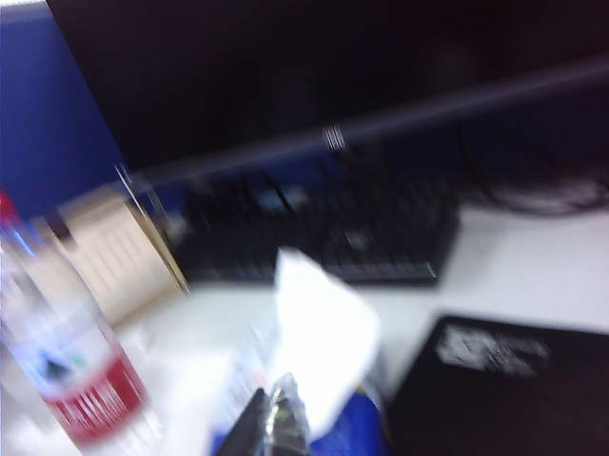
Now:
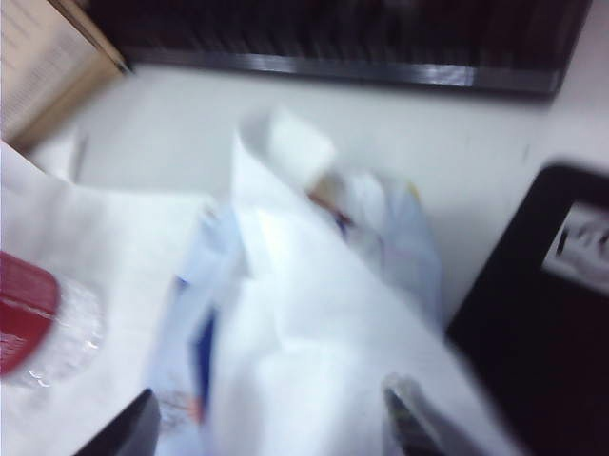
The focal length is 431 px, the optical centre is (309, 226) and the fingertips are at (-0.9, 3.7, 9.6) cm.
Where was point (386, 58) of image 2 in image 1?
[351, 269]
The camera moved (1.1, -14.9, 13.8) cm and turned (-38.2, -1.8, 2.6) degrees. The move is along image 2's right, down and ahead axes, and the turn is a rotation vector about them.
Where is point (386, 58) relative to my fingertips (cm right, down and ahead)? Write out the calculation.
In image 1: (351, 269)
Lens distortion: small
Without the rotation = (351, 269) rotated by (38.2, 1.8, -2.6) degrees = (369, -52)
Disparity in y = -52 - 58 = -110 px
Pixels from centre = -52 - 226 = -278 px
Depth = (focal length * move down - pixels from centre * move ahead) / disparity = (431 * (-14.9) - (-278) * 13.8) / (-110) = (-6421.9 - (-3836.4)) / (-110) = -2585.5 / (-110) = 23.5 cm
Right of the camera = (x - centre x) * depth / focal length = (386 - 309) * 23.5 / 431 = 4.2 cm
Down from the camera = (y - centre y) * depth / focal length = (58 - 226) * 23.5 / 431 = -9.2 cm
Offset = (right, down, depth) - fingertips = (4.2, -9.2, 23.5) - (-0.9, 3.7, 9.6) = (5.1, -12.9, 13.9) cm
Between the fingers? no
